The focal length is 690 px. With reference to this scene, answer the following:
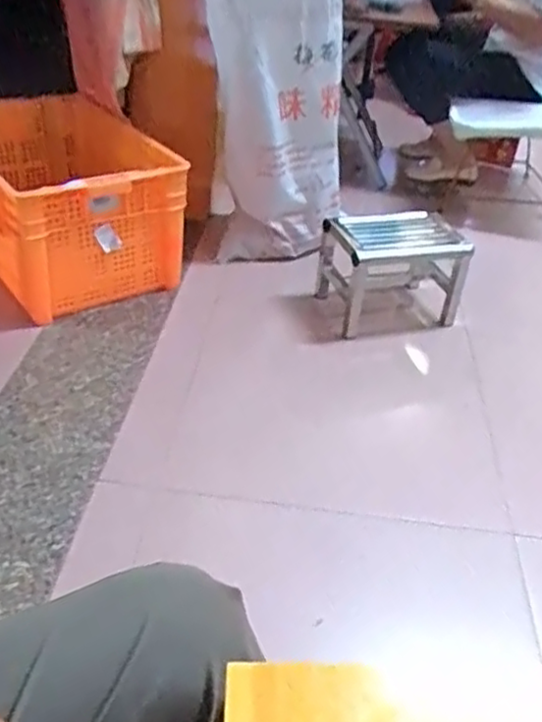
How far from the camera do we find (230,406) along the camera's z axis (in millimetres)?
1296

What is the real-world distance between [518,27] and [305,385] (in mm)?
1330

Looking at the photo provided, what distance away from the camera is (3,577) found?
3.302ft

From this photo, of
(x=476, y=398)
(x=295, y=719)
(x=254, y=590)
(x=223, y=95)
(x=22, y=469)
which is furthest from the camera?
(x=223, y=95)

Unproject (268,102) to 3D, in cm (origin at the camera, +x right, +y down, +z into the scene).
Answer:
(-0.6, -63.8, 169.3)

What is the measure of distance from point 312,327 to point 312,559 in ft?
2.442

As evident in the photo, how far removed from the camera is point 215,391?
1.328m

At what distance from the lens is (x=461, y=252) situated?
1.584 m

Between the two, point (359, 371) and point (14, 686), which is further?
point (359, 371)

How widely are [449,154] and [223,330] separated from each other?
1.166m

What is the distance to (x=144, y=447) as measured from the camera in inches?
47.80

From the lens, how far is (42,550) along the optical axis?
1.043 meters

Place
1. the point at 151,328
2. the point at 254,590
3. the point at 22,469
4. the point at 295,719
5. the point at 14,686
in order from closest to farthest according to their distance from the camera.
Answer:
the point at 295,719 → the point at 14,686 → the point at 254,590 → the point at 22,469 → the point at 151,328

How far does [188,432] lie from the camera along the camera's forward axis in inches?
48.86

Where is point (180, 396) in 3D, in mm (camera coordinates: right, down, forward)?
(-174, 68, 1322)

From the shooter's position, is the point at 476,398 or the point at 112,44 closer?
the point at 476,398

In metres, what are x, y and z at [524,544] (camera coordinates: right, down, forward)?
(0.434, 0.314, 1.163)

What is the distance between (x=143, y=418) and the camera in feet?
4.201

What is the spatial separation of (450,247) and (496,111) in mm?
690

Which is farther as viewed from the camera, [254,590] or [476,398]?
[476,398]

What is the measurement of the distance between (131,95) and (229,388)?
3.620 ft

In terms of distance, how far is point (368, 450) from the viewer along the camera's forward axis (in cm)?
132.4

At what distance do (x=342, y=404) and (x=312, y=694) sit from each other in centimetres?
129.6
